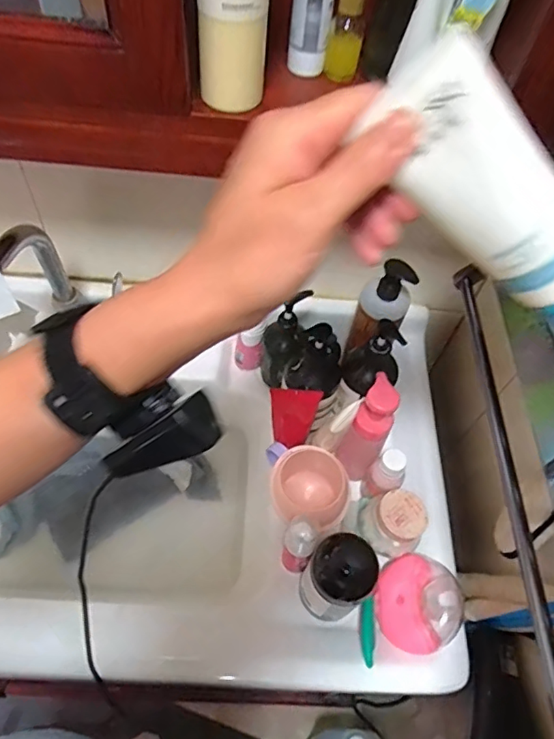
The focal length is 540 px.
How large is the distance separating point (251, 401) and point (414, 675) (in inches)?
16.18

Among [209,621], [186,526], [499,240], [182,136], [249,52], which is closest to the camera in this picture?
[499,240]

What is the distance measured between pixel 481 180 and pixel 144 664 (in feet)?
1.805

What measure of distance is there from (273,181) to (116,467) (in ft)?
0.601

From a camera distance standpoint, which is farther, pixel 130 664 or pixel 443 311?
pixel 443 311

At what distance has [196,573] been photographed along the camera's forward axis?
0.761 metres

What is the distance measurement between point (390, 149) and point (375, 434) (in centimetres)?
44.0

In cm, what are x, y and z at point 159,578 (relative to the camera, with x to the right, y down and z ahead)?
(-16.6, 29.4, 75.6)

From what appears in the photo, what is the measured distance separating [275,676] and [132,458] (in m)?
0.400

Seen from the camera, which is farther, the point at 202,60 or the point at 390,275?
the point at 390,275

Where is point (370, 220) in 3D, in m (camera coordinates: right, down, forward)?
(0.045, -0.072, 0.261)

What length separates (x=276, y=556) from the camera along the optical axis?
671 mm

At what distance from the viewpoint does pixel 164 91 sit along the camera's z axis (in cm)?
42.2

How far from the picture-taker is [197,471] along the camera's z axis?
816mm

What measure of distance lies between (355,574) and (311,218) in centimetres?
40.7

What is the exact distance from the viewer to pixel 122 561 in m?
0.758

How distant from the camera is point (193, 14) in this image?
390 mm

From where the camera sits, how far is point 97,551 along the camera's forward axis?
29.74 inches

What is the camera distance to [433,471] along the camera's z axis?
0.711 metres

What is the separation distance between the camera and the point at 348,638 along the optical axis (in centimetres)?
60.5

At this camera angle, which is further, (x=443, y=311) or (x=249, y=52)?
(x=443, y=311)

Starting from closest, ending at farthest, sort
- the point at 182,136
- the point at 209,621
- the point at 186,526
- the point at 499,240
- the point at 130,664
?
the point at 499,240
the point at 182,136
the point at 130,664
the point at 209,621
the point at 186,526

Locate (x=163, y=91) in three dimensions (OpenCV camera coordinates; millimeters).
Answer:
(-89, -217, 421)
